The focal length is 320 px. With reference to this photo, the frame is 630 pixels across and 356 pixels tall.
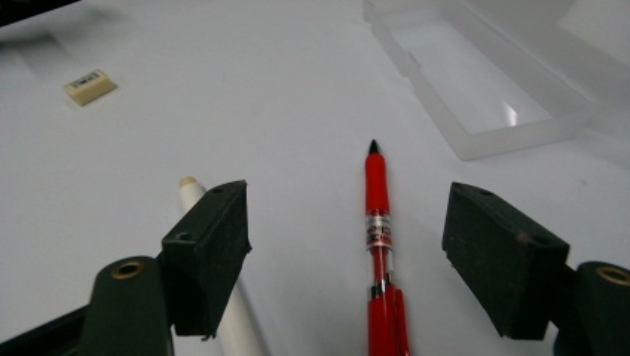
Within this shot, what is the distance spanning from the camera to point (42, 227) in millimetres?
187

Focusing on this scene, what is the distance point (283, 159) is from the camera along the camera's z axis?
0.200 metres

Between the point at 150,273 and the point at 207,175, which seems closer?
the point at 150,273

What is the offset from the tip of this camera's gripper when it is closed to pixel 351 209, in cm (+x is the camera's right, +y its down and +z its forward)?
(1.0, 1.0, 5.5)

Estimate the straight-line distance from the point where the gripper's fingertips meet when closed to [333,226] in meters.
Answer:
0.053

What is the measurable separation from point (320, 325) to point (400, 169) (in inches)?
3.73

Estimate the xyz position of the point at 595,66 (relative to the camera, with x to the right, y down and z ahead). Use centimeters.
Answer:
(19.2, -7.7, 21.9)

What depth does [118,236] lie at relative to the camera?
175 mm

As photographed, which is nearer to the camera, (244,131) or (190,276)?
(190,276)

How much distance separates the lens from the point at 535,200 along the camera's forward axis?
0.157 m

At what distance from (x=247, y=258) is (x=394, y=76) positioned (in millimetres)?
175

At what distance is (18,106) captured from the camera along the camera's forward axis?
0.288 m

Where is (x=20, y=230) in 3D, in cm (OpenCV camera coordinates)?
(-17.2, 3.1, 18.7)

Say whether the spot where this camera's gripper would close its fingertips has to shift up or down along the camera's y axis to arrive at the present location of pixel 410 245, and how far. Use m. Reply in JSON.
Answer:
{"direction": "down", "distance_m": 0.025}

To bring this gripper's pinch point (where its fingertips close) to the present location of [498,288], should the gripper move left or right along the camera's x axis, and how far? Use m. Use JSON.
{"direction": "right", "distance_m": 0.035}

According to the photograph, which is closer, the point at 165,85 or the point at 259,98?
the point at 259,98

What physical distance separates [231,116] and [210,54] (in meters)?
0.110

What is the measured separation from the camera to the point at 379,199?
15.9cm

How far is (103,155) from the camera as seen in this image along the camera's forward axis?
22.6cm

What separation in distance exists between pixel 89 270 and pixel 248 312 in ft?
0.295

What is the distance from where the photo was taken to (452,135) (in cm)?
18.7

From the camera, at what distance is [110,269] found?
0.212 feet

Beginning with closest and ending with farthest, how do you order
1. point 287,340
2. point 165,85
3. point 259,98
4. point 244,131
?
point 287,340 → point 244,131 → point 259,98 → point 165,85

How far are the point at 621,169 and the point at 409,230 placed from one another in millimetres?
116

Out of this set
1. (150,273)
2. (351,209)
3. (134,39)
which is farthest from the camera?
(134,39)

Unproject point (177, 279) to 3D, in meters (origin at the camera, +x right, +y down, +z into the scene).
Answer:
(-0.028, 0.021, 0.066)

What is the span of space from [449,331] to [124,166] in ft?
0.693
